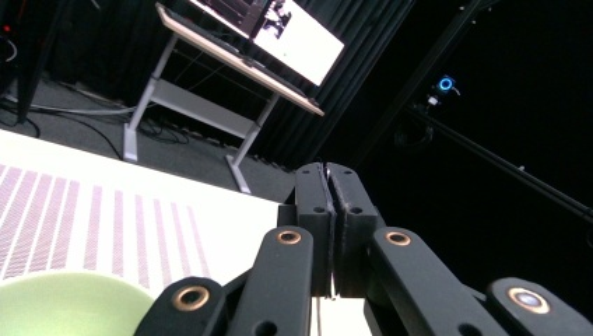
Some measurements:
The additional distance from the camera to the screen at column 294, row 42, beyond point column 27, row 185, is 1.7 m.
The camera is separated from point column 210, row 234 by 0.4 m.
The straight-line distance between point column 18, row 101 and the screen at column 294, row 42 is 1.5 m.
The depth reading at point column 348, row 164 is 1.8 m.
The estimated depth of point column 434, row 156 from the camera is 1.6 m.
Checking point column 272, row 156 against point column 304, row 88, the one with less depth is point column 304, row 88.
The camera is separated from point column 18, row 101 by 1.3 m.
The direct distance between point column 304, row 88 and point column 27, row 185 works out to 2.2 m.
